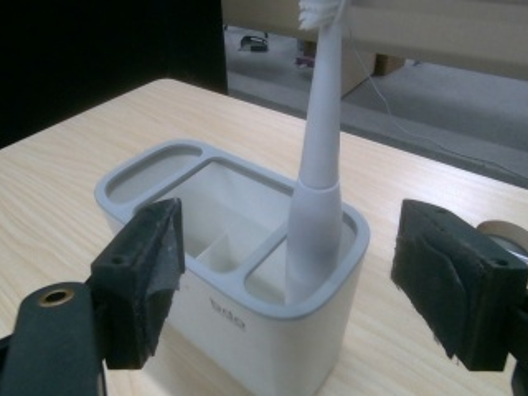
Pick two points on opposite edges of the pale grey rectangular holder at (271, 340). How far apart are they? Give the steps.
Real size ~ 12.1 cm
Edge pixels: (188, 337), (263, 168)
Size in the image = sqrt((263 - 188)**2 + (337 - 168)**2) = 185 px
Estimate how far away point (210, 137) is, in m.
0.46
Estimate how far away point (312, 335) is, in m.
0.15
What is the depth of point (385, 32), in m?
1.49
